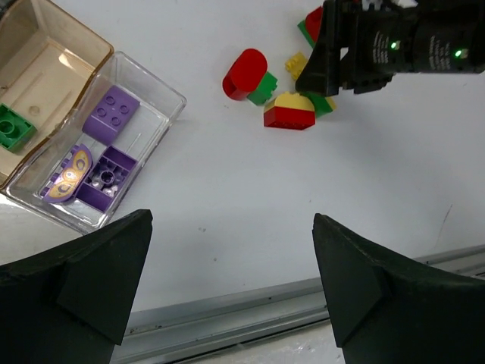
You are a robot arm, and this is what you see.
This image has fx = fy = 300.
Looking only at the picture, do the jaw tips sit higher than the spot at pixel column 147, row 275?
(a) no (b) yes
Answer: (b) yes
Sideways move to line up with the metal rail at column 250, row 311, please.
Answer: Right by 1.6 cm
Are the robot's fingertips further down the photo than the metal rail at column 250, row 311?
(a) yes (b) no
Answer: (b) no
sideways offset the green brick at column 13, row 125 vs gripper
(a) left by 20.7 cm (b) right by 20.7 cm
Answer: (a) left by 20.7 cm
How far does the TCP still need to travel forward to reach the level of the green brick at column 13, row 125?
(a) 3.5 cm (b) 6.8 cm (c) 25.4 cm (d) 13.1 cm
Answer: (d) 13.1 cm
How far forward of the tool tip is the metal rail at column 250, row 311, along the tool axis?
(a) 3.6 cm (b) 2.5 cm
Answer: (a) 3.6 cm
